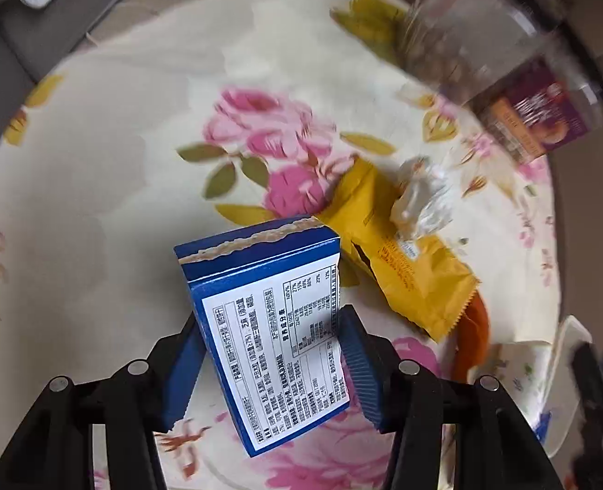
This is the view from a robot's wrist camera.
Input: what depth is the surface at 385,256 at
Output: 0.170 metres.
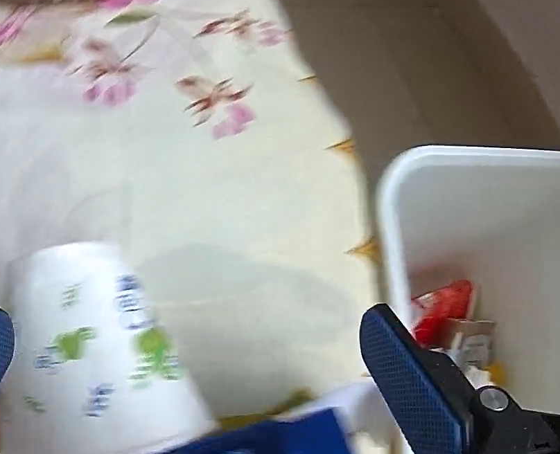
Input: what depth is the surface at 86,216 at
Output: 0.197 metres.
